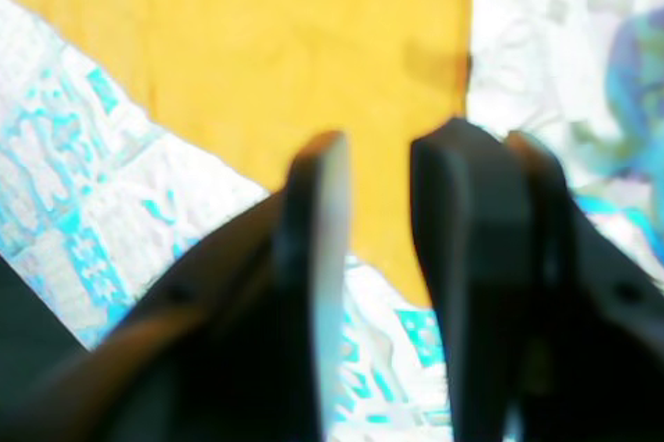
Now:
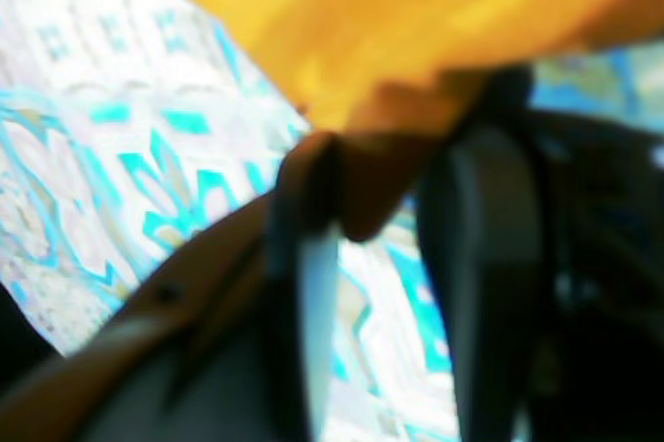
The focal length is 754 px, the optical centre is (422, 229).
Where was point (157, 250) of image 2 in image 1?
hidden
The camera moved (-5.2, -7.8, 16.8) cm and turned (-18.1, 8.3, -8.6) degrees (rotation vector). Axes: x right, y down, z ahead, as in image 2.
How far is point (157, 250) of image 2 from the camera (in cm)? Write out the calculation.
In image 1: hidden, so can't triangulate
Estimated depth ~ 23.6 cm
